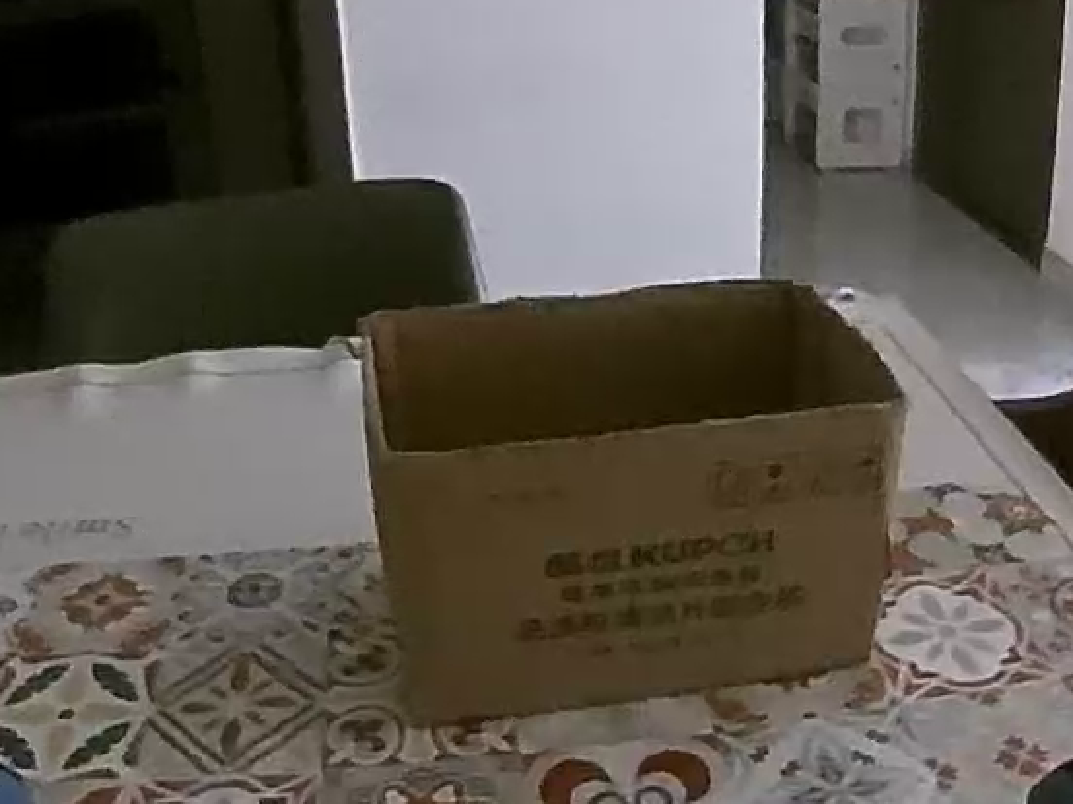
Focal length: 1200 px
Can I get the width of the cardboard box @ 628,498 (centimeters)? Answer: 22.6 cm
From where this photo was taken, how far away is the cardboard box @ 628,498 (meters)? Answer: 0.494 m
